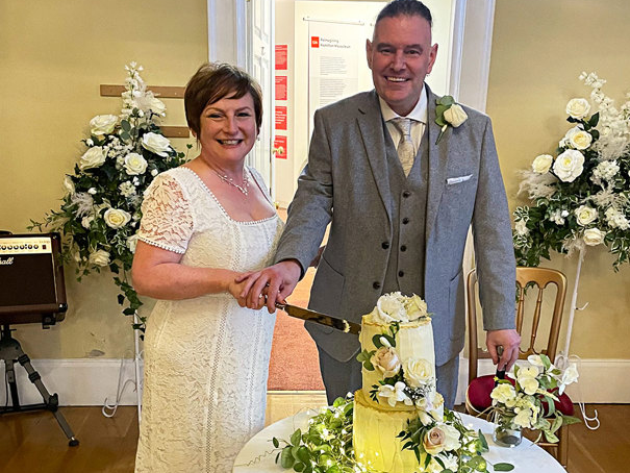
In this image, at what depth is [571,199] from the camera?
2.60m

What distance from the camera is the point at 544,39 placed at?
2709mm

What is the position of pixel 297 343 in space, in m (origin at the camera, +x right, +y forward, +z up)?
(-0.12, 3.74, -0.72)

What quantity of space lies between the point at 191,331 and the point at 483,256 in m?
0.81

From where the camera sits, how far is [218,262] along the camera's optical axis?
138cm

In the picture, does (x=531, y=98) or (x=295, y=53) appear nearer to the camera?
(x=531, y=98)

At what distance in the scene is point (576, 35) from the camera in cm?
271

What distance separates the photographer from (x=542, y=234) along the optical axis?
107 inches

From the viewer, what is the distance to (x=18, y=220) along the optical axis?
2748 millimetres

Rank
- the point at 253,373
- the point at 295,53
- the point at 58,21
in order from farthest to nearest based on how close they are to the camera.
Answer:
the point at 295,53 → the point at 58,21 → the point at 253,373

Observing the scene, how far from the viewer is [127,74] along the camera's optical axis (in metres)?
2.64

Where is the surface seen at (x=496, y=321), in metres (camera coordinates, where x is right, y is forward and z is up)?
(0.49, 1.52, -0.23)

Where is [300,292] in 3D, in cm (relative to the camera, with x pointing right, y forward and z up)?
(-13, 476, -48)

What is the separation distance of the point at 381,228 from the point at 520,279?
1.11m

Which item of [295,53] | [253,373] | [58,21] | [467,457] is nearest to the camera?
[467,457]

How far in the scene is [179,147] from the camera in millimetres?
2737

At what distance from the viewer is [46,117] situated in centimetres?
265

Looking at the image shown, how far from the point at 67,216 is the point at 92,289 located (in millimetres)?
485

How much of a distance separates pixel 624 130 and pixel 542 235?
59 centimetres

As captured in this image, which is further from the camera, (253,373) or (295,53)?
(295,53)

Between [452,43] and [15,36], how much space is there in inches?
81.1

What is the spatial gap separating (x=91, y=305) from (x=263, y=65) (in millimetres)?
1789

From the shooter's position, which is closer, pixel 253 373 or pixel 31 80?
pixel 253 373
